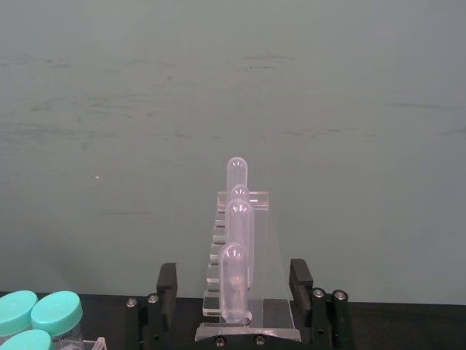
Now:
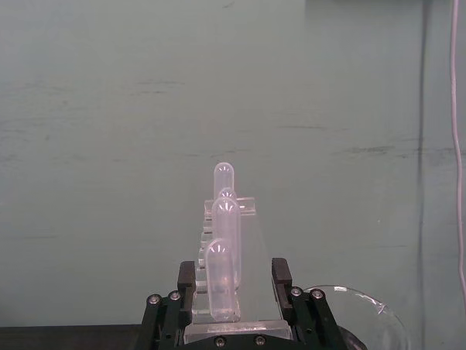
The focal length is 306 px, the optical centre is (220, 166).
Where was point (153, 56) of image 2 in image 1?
[264, 30]
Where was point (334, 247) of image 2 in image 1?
[428, 231]
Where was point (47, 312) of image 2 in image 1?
[134, 284]
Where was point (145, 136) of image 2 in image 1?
[248, 113]
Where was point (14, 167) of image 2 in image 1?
[114, 143]
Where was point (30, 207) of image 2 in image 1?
[127, 182]
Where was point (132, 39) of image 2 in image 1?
[244, 13]
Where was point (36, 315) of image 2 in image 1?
[124, 286]
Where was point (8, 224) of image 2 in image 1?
[105, 198]
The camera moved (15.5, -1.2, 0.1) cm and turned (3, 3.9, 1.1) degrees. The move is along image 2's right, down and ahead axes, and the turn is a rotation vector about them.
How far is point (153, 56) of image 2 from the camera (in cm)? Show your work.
Same point in image 1: (264, 30)
Lens distortion: small
Without the rotation = (264, 30) rotated by (-3, -3.9, -1.1) degrees = (240, 49)
Disparity in x = 240 - 153 = 87 px
Pixels from centre = 240 - 220 = 20 px
Depth = (focal length × move right - pixels from centre × move ahead) / disparity = (306 × 15.5 - 20 × 0.1) / 87 = (4743 - 2) / 87 = 4741 / 87 = 54.5 cm
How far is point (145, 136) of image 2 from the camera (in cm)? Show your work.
Same point in image 1: (248, 113)
Lens distortion: small
Without the rotation = (248, 113) rotated by (-3, -3.9, -1.1) degrees = (226, 129)
Disparity in x = 226 - 145 = 81 px
Pixels from centre = 226 - 220 = 6 px
Depth = (focal length × move right - pixels from centre × move ahead) / disparity = (306 × 15.5 - 6 × 0.1) / 81 = (4743 - 0.6) / 81 = 4742.4 / 81 = 58.5 cm
